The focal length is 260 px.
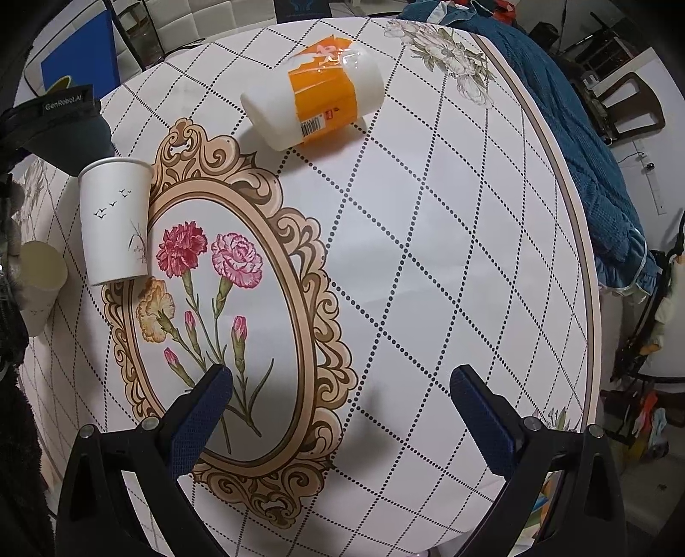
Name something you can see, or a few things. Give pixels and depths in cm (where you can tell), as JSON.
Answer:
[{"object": "table", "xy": [428, 257], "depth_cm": 20.2}, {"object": "orange-and-white bottle", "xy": [317, 107], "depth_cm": 14.2}, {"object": "cream cup", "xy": [41, 279]}, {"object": "white paper cup", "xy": [116, 219]}]

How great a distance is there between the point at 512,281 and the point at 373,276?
0.136 metres

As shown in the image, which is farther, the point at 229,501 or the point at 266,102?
the point at 229,501

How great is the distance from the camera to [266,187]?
0.627 feet

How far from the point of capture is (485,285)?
8.13 inches

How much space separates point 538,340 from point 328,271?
22.3 cm

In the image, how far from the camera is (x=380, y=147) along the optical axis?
201 mm

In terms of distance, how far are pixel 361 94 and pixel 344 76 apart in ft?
0.062

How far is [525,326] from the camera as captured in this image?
0.211 metres

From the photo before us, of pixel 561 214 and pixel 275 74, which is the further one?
pixel 561 214

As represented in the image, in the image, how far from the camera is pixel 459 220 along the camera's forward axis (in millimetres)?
206

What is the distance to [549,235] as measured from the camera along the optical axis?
218 millimetres

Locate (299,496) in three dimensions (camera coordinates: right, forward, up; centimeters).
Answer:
(-3.7, 18.7, -18.8)

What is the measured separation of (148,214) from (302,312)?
163mm

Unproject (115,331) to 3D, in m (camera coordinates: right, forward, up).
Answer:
(-0.205, 0.175, -0.036)

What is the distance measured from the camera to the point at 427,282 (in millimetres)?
201

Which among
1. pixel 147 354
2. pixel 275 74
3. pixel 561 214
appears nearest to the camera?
pixel 275 74

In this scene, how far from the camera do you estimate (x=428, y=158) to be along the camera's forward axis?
20.5 centimetres
